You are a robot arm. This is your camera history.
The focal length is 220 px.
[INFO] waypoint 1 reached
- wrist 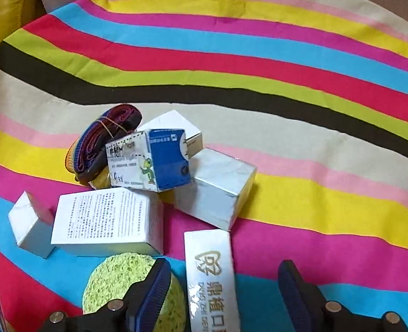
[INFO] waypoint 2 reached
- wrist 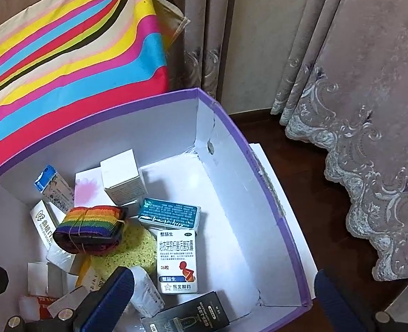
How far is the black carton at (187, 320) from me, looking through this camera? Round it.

17cm

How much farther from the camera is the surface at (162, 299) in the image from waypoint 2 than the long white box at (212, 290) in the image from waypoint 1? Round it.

8cm

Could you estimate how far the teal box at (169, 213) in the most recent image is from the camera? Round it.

24cm

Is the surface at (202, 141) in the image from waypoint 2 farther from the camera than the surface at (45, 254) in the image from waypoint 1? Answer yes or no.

yes

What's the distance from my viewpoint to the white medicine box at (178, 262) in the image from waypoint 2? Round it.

20cm

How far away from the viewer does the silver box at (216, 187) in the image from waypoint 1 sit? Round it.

13cm

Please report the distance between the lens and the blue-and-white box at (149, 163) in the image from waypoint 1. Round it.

11cm

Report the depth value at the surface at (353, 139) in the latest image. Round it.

66cm

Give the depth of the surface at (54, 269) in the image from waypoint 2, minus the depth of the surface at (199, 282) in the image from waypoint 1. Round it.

8cm

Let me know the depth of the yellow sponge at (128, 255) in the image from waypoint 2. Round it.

20cm

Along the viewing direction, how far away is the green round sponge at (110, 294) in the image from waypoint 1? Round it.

12cm

